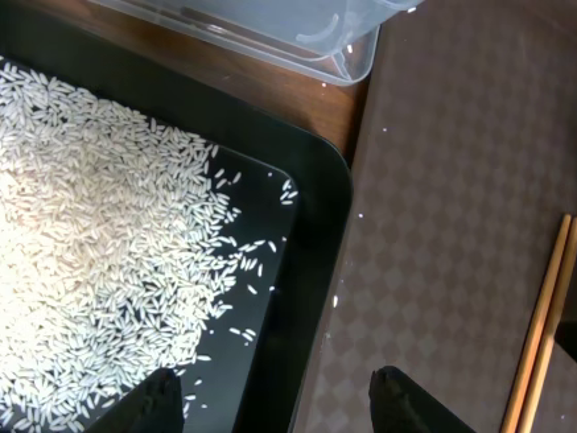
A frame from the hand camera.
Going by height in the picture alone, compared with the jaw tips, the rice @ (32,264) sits higher.
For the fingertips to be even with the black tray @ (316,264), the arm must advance 12.0 cm.
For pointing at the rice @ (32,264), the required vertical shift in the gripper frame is down.
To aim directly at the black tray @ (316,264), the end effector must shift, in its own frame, down.
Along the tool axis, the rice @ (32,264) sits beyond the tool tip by 9.6 cm.
